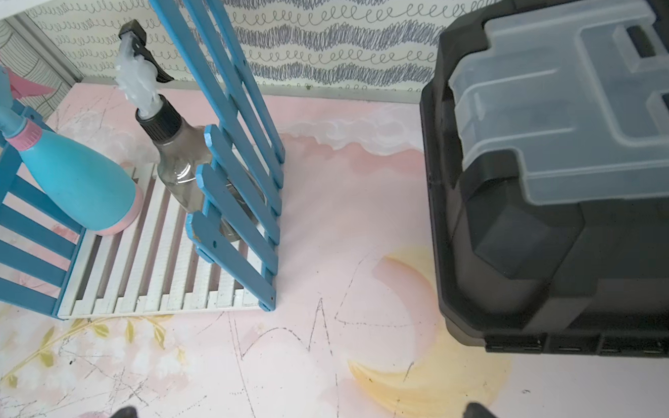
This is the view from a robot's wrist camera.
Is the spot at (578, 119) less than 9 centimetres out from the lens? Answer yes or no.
No
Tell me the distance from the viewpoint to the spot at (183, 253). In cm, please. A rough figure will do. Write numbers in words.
Thirty-nine centimetres
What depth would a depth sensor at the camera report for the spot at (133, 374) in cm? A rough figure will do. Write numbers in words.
Thirty-five centimetres
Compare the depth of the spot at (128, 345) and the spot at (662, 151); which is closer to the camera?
The spot at (662, 151)
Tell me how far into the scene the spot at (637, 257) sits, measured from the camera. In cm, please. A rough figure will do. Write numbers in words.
Sixteen centimetres
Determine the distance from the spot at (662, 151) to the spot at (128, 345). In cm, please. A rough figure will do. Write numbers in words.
Forty-six centimetres
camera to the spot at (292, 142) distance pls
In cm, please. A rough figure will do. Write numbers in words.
Forty-seven centimetres
